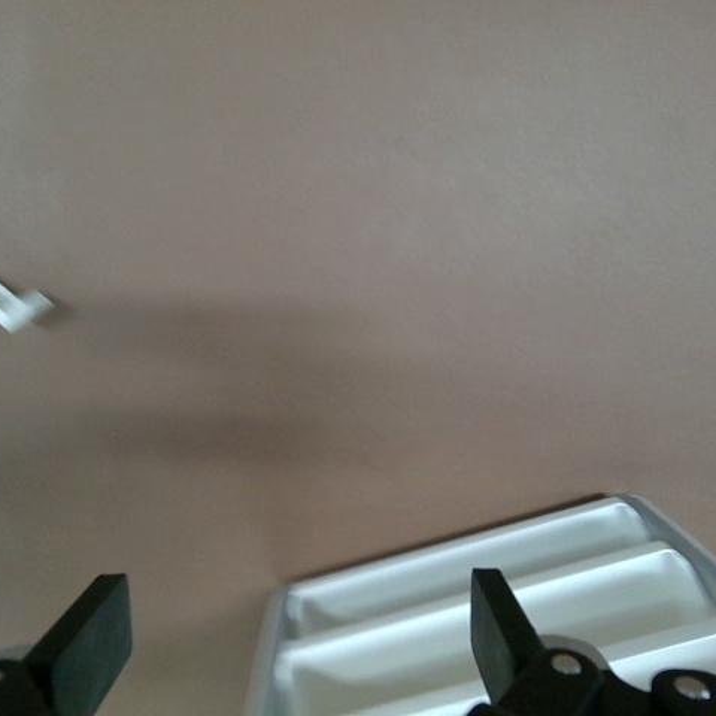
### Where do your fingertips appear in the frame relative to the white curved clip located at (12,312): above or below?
below

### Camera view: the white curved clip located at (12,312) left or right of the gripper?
left

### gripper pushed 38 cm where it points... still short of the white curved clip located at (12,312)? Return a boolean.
false

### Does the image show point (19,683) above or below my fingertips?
below

